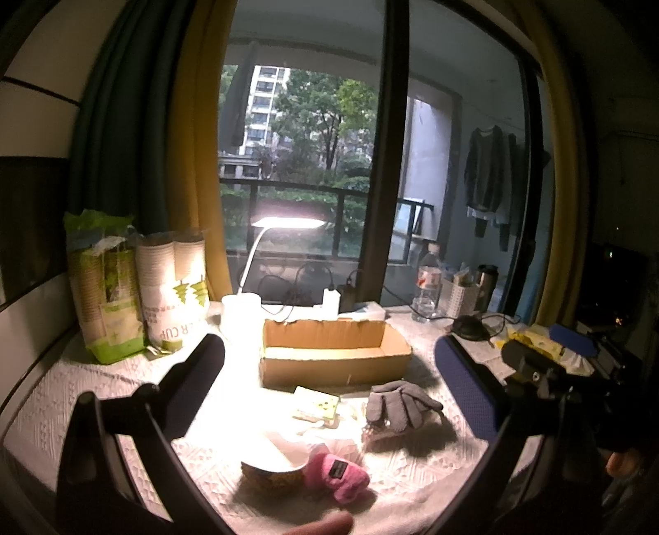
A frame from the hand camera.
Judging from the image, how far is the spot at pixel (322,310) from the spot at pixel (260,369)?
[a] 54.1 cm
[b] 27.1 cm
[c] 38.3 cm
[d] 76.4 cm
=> [b]
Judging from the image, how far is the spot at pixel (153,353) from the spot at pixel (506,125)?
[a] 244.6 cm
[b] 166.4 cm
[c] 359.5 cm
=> [b]
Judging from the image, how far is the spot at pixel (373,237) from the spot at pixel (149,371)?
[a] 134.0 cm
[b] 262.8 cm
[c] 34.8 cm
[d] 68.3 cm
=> [d]
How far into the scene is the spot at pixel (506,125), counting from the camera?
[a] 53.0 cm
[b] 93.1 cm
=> [b]
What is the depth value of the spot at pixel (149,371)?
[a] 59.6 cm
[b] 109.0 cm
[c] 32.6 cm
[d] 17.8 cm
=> [c]
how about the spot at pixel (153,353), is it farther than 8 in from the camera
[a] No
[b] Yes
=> [b]
